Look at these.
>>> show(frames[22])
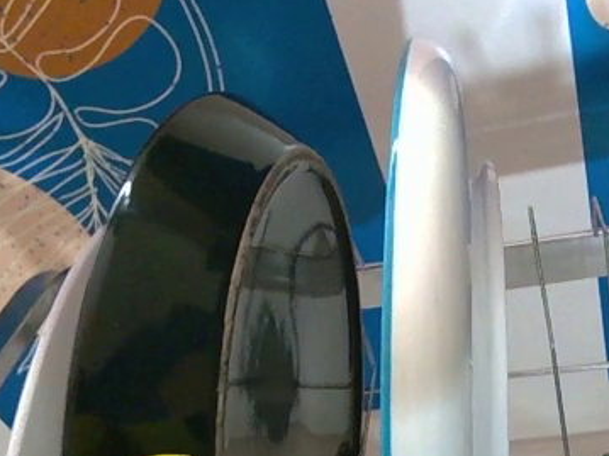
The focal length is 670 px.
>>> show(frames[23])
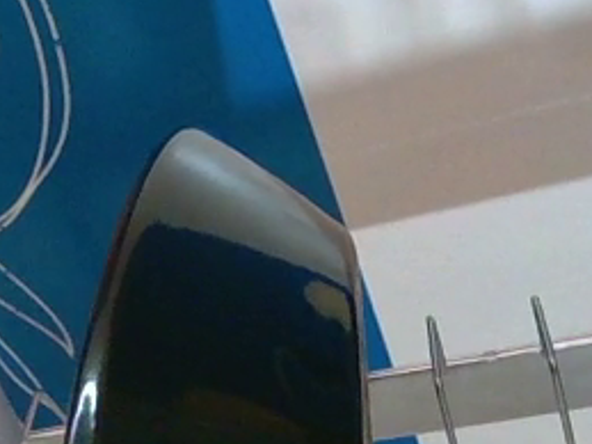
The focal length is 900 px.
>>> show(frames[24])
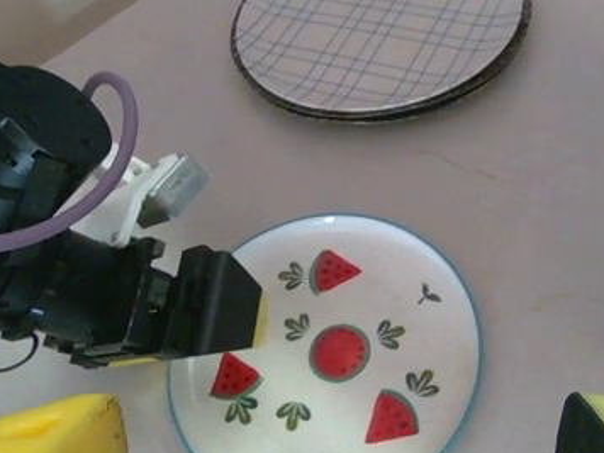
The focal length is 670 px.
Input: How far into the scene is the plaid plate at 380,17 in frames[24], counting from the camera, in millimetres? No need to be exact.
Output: 584
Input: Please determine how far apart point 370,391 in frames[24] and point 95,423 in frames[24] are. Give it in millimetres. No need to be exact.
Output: 355
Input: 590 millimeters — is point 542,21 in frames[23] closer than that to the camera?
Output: yes
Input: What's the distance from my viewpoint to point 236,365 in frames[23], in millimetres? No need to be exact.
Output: 80
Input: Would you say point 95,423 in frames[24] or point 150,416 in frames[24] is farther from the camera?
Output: point 150,416 in frames[24]
